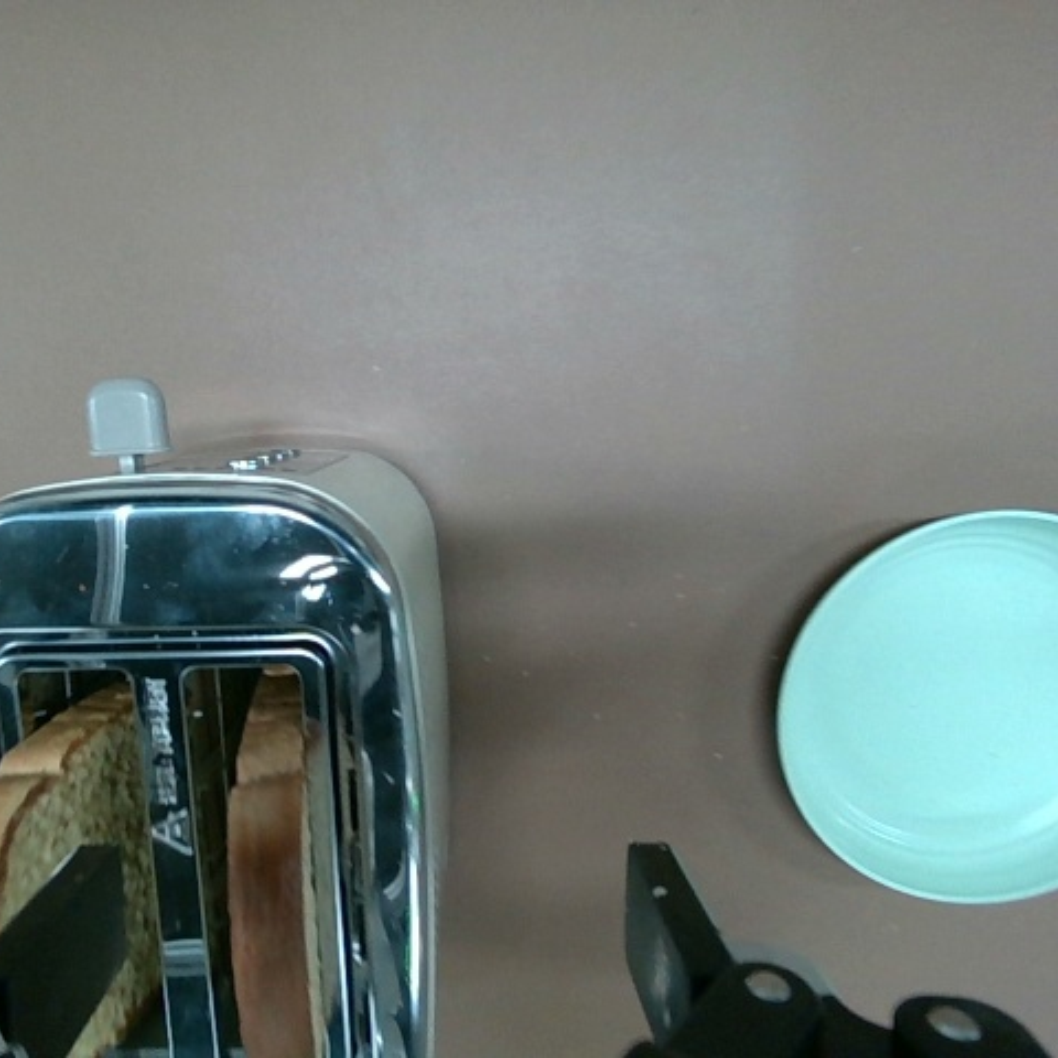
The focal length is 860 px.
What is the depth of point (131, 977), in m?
0.285
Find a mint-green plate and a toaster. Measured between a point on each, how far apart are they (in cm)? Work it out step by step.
Mint-green plate: at (957, 693), depth ~ 42.6 cm
Toaster: at (177, 578), depth ~ 24.8 cm
Offset across the image ~ 34.4 cm
Depth offset = 42.6 - 24.8 = 17.8 cm
Distance = sqrt(offset across the image**2 + depth offset**2) = sqrt(34.4**2 + 17.8**2) = 38.7 cm
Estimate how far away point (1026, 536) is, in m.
0.404
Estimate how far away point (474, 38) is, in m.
0.390
